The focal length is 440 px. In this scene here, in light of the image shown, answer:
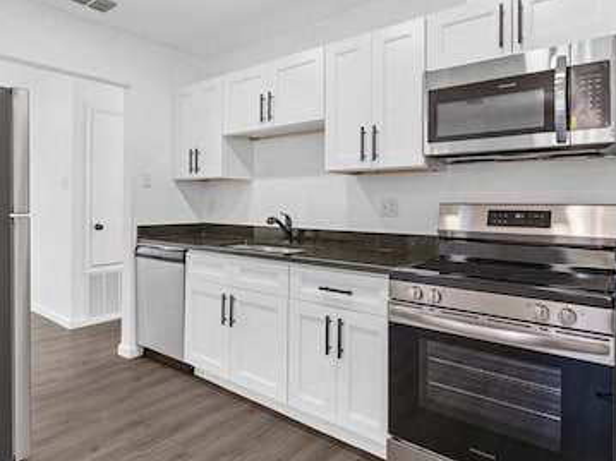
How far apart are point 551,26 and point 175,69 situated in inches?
118

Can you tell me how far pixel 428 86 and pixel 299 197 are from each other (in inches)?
54.2

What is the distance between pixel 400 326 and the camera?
195cm

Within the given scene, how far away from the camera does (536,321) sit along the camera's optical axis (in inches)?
62.8

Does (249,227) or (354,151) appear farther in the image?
(249,227)

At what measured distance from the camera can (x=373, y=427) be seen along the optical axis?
2143mm

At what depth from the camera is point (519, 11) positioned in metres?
1.97

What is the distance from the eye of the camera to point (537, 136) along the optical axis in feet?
6.24

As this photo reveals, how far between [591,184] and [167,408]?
8.61ft

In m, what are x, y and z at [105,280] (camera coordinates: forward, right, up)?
(4.56, -2.10, -0.50)

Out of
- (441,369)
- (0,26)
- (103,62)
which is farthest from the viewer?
(103,62)

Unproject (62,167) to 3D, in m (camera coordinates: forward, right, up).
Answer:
(4.41, -2.49, 0.65)

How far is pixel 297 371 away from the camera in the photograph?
2435mm

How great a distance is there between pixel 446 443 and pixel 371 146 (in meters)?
1.52

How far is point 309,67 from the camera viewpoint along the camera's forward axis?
9.14 feet

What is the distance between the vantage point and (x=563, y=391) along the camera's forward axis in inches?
61.2

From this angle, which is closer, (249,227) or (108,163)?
(249,227)

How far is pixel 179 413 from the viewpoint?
2633 millimetres

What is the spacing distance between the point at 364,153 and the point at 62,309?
11.9 ft

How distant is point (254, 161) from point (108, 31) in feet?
4.92

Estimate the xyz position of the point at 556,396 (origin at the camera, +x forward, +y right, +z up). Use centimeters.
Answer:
(158, 87, -58)

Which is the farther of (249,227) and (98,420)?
(249,227)

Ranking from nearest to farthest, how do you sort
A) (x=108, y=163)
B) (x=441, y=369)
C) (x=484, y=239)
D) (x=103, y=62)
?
(x=441, y=369) → (x=484, y=239) → (x=103, y=62) → (x=108, y=163)
